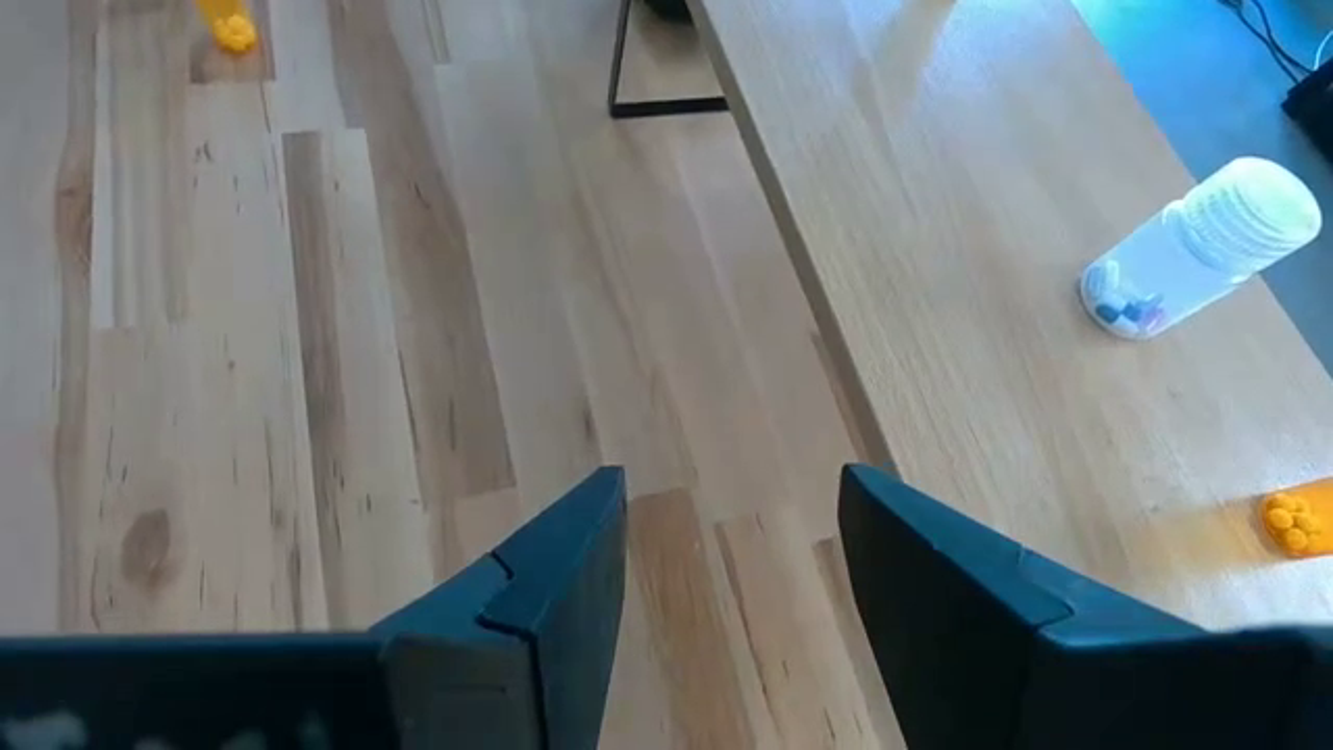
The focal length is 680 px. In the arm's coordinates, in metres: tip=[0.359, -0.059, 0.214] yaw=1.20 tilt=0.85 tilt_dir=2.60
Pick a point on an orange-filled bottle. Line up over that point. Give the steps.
Orange-filled bottle: pixel (1298, 507)
Spot straight below the gripper: (611, 638)
Error right in the image ≈ 0.208 m
Error up in the image ≈ 0.028 m
Image right, in the arm's axes = (cos(yaw), sin(yaw)) = (cos(1.20), sin(1.20)) = (0.362, 0.932)
Image up, in the arm's axes = (-sin(yaw), cos(yaw)) = (-0.932, 0.362)
Move = error right * image right + error up * image up = 0.208 * (0.362, 0.932) + 0.028 * (-0.932, 0.362) = (0.049, 0.204) m
New position = tip + move = (0.359, -0.059) + (0.049, 0.204) = (0.408, 0.145) m
Length of the move = sqrt(0.049^2 + 0.204^2) = 0.210 m
Lined up before the move (within 0.02 m)? 0.210 >= 0.02, so no
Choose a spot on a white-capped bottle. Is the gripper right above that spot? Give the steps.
White-capped bottle: pixel (1242, 219)
Spot straight below the gripper: (611, 638)
Error right in the image ≈ 0.161 m
Error up in the image ≈ 0.098 m
Image right, in the arm's axes = (cos(yaw), sin(yaw)) = (cos(1.20), sin(1.20)) = (0.362, 0.932)
Image up, in the arm's axes = (-sin(yaw), cos(yaw)) = (-0.932, 0.362)
Move = error right * image right + error up * image up = 0.161 * (0.362, 0.932) + 0.098 * (-0.932, 0.362) = (-0.033, 0.186) m
New position = tip + move = (0.359, -0.059) + (-0.033, 0.186) = (0.326, 0.127) m
Length of the move = sqrt((-0.033)^2 + 0.186^2) = 0.189 m
Lined up (within 0.02 m)? 0.189 >= 0.02, so no
